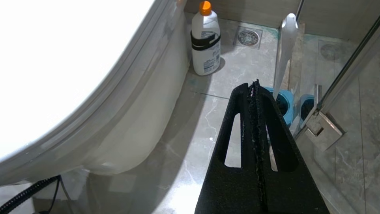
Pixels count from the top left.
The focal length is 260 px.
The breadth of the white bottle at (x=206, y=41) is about 8.5 cm.
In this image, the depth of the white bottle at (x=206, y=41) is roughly 70.8 cm.
